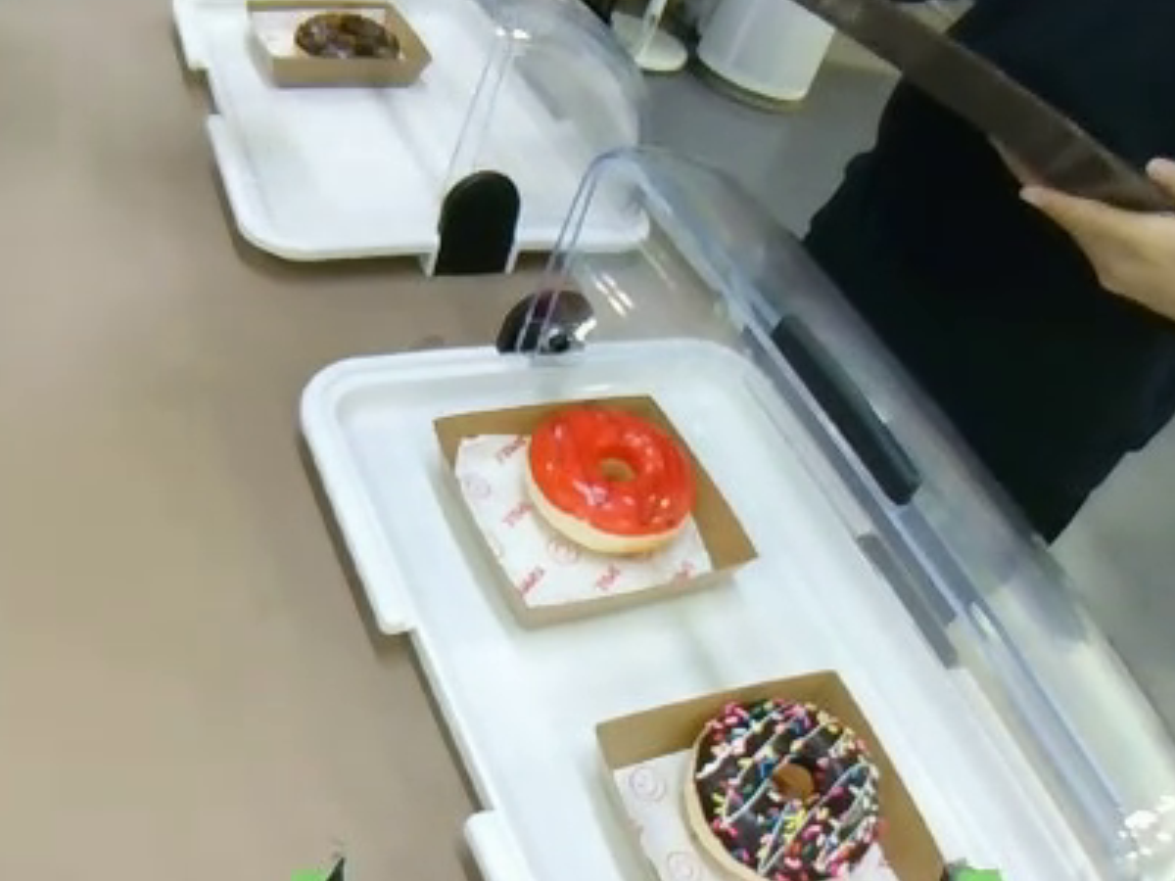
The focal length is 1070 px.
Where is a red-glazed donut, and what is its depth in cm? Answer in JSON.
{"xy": [609, 480], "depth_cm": 57.0}
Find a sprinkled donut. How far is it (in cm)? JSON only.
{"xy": [785, 782], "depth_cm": 47.4}
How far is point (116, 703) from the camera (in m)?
0.44
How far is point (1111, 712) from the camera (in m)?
0.36
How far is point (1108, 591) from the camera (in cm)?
226.8
